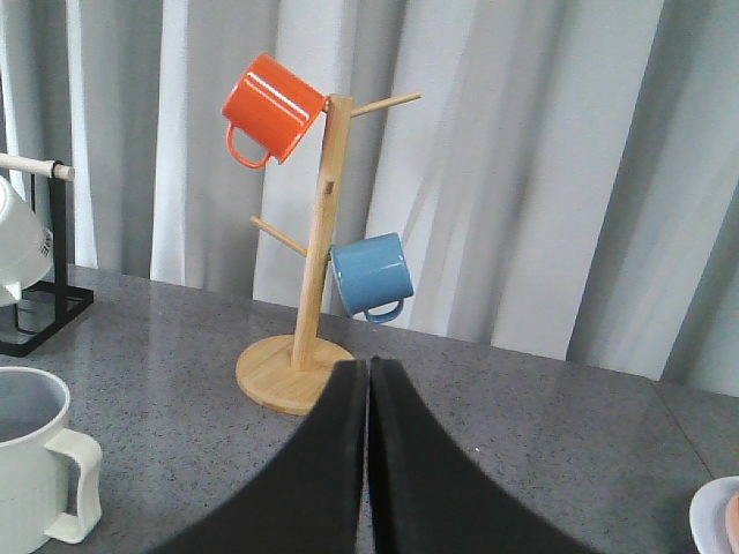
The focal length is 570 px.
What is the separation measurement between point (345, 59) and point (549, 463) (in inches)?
17.77

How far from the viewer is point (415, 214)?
2.203ft

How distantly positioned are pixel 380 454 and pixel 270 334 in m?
0.599

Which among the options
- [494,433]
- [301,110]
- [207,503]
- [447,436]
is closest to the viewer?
[447,436]

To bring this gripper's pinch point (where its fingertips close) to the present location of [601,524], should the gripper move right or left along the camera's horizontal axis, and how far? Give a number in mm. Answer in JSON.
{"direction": "right", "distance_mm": 193}

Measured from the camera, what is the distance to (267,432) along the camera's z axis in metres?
0.511

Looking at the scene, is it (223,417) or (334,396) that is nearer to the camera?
(334,396)

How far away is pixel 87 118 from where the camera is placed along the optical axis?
66.6 centimetres

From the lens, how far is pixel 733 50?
574mm

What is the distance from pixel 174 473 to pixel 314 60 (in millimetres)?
427

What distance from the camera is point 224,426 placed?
0.510 meters

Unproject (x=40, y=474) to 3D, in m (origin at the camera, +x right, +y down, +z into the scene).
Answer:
(-0.198, 0.129, 0.350)

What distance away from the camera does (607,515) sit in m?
0.488

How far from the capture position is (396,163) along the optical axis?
2.158ft

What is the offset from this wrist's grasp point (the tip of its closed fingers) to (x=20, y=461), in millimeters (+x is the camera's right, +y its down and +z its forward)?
(-204, 83, 217)

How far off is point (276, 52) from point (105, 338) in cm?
36.0

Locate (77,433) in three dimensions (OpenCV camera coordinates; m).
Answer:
(-0.180, 0.106, 0.359)

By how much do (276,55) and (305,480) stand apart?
627 millimetres

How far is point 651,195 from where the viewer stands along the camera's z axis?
652mm

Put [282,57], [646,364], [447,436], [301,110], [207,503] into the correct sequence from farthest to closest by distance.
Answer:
[646,364] > [282,57] > [301,110] > [207,503] > [447,436]

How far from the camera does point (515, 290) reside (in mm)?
708

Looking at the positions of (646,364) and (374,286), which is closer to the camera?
(374,286)

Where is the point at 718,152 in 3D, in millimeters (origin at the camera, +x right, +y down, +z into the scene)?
(371, -116, 603)

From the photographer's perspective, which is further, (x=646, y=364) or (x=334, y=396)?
(x=646, y=364)

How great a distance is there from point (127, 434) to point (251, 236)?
324 mm

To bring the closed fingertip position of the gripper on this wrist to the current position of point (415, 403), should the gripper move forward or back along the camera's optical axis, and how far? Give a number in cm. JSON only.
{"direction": "back", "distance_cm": 2.5}

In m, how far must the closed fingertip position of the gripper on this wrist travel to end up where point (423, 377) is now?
0.532
